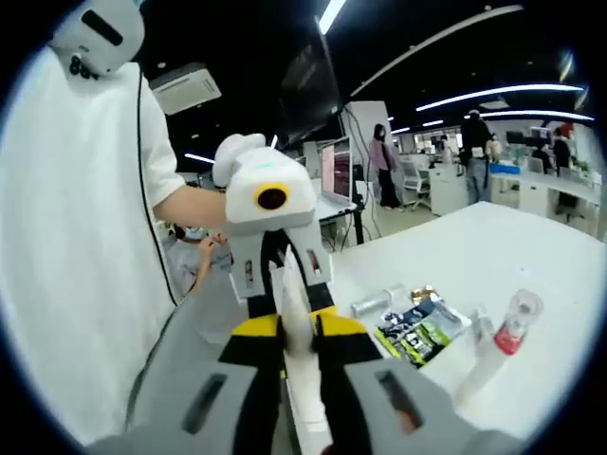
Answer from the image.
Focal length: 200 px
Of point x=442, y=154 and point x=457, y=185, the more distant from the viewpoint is point x=442, y=154.
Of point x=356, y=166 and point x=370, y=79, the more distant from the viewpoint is point x=356, y=166.
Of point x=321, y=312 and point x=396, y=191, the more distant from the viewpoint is point x=396, y=191.
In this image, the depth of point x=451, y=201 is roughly 2.16 m.
